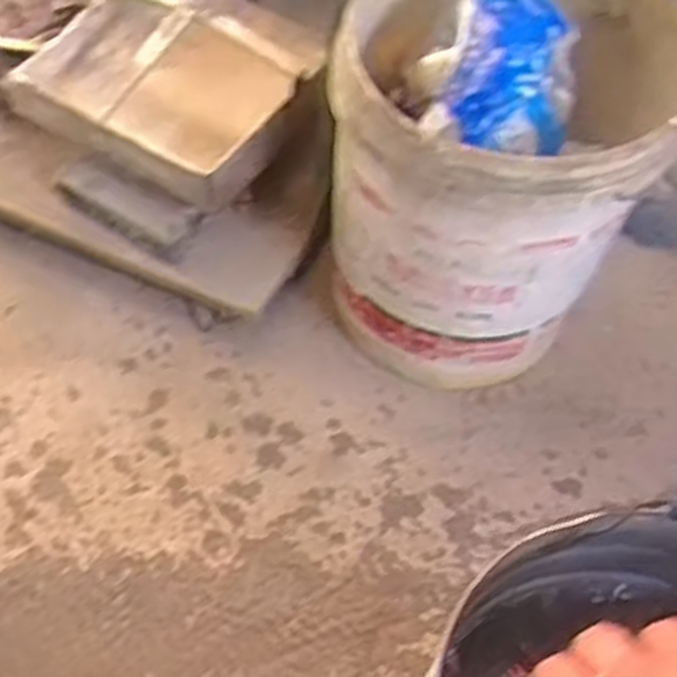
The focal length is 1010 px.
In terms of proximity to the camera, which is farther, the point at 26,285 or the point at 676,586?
the point at 26,285

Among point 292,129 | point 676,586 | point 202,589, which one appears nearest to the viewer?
point 676,586

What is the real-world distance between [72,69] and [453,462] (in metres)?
0.583

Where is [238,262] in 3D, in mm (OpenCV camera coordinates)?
(-108, -81, 1081)

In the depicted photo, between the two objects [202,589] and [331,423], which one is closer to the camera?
[202,589]

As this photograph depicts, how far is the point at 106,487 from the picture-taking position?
97.0cm

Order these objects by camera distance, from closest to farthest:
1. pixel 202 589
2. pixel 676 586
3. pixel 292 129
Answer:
1. pixel 676 586
2. pixel 202 589
3. pixel 292 129

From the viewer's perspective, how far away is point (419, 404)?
1.051 meters

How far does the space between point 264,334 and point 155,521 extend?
0.835ft

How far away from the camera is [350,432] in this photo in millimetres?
1032

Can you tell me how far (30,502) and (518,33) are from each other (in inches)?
24.10

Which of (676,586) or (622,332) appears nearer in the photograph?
(676,586)

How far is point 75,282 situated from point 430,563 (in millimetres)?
496

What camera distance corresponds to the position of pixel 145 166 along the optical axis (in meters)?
0.981

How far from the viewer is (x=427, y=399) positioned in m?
1.056

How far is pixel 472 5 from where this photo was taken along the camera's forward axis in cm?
86.5

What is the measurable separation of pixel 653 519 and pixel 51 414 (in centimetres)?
62.4

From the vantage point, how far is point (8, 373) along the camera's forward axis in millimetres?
1037

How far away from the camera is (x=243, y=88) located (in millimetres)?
1028

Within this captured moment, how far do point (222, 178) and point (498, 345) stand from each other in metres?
0.321

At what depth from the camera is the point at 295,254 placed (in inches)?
43.14

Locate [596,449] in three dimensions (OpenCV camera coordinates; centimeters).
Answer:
(26.3, 11.5, 104.2)

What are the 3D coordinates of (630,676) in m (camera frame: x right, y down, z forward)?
(0.109, 0.126, 0.376)
